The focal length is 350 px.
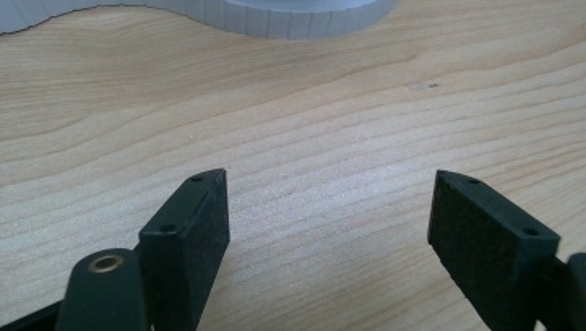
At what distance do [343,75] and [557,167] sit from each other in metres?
0.105

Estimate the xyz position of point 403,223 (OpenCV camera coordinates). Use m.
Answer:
(0.041, 0.021, 0.130)

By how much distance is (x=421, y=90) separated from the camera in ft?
0.558

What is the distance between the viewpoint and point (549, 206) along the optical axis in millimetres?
144

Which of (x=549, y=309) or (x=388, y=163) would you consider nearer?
(x=549, y=309)

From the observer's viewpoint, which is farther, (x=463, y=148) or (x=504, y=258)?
(x=463, y=148)

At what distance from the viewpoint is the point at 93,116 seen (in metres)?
0.135

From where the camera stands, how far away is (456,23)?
206mm

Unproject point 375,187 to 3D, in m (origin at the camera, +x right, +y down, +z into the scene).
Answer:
(0.032, 0.009, 0.136)

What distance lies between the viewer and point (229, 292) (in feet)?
0.353

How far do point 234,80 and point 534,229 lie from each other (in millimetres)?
124

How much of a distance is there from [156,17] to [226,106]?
64mm

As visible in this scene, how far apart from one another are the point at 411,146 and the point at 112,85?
0.414 ft

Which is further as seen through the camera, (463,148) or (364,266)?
(463,148)

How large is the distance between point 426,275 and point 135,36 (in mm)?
157

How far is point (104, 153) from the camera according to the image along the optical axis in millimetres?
127

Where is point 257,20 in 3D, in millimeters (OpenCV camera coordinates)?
(-17, -68, 166)

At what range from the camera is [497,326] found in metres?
0.071

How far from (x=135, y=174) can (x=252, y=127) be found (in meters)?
0.047

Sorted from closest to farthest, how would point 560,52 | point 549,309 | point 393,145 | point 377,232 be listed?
point 549,309
point 377,232
point 393,145
point 560,52

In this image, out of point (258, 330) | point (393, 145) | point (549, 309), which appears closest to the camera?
point (549, 309)

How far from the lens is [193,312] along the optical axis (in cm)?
7.1

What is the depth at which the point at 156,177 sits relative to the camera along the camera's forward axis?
12.5 centimetres
